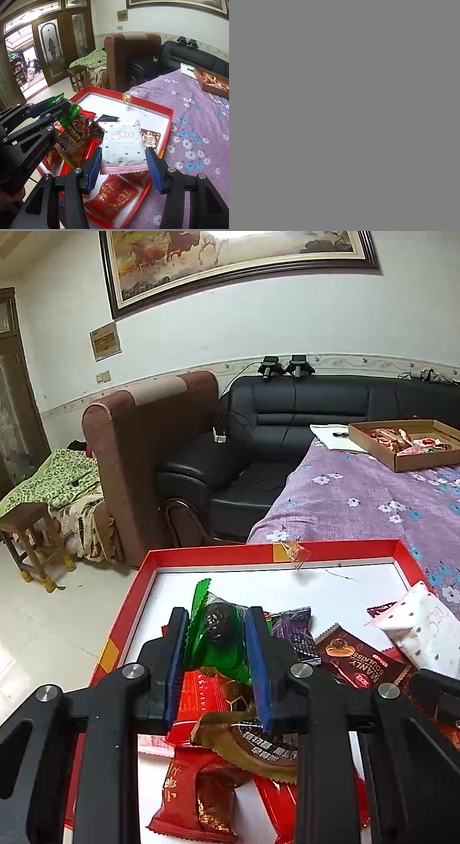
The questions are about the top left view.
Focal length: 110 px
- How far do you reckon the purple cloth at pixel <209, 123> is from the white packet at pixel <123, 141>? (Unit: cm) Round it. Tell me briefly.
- Around 28 centimeters, point to point.
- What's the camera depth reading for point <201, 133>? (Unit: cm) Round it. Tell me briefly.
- Maybe 21 centimeters.
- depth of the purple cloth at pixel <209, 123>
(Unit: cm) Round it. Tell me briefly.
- It's 22 centimeters away.
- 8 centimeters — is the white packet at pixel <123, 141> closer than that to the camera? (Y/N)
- N
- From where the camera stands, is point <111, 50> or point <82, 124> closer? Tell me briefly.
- The nearer one is point <82, 124>.
